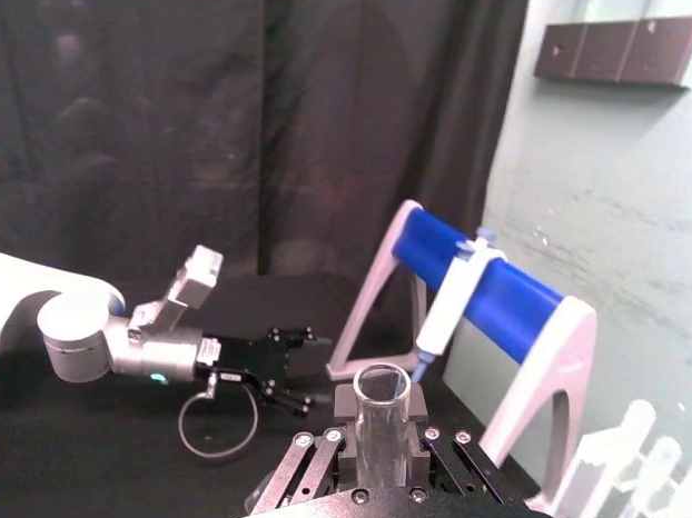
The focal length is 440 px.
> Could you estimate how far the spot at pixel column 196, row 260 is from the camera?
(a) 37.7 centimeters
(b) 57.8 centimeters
a
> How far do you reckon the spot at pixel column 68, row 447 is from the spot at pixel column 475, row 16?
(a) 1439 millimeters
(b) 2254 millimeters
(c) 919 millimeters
c
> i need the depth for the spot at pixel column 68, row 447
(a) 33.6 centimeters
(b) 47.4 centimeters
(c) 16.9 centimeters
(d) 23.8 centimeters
b
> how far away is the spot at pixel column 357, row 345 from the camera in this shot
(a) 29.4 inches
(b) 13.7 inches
a
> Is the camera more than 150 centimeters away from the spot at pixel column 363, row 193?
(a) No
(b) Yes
a
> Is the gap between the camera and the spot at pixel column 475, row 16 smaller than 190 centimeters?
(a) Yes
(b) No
a
